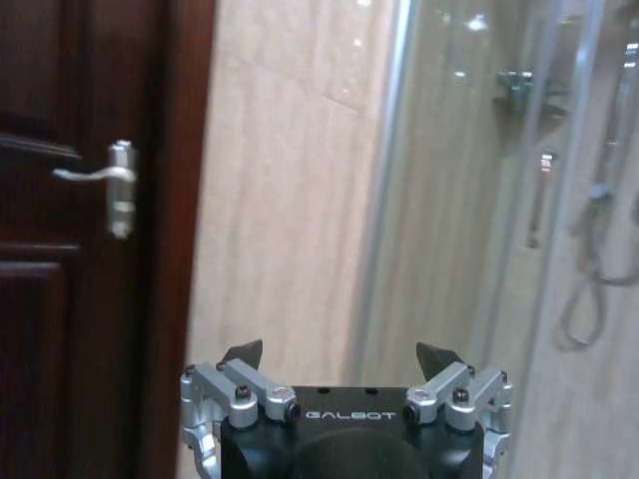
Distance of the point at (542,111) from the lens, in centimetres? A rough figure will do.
136

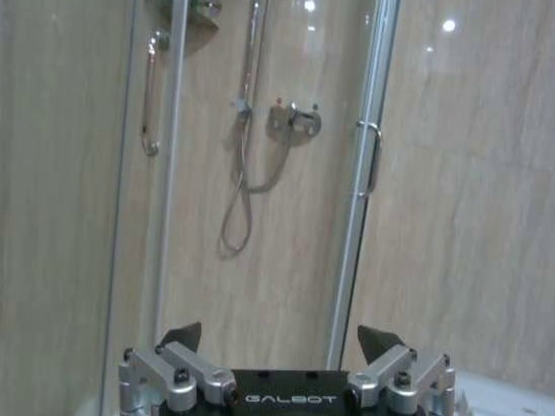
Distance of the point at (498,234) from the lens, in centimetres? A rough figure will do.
126

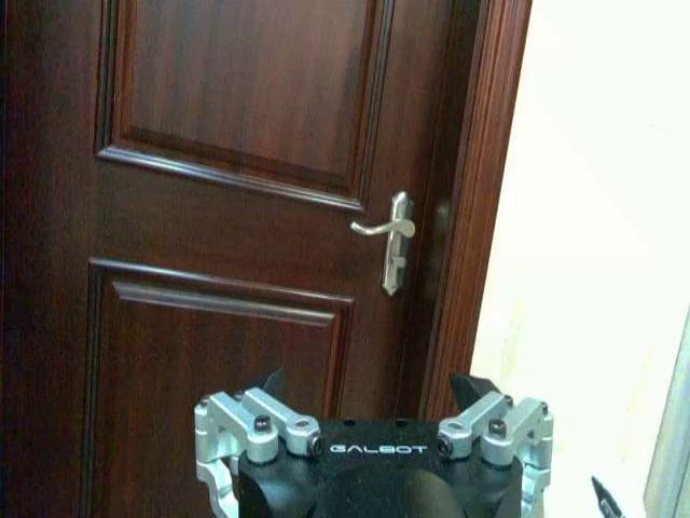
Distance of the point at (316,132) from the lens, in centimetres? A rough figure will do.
61

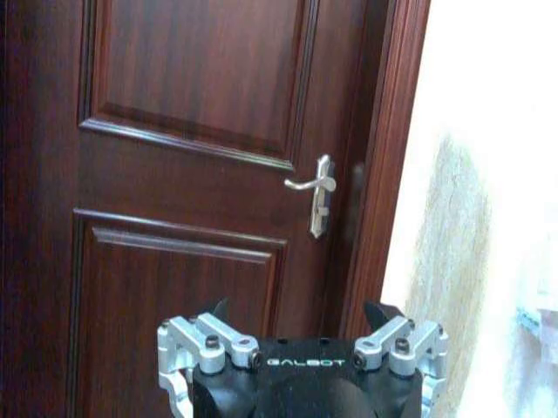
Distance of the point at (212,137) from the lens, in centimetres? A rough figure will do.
60

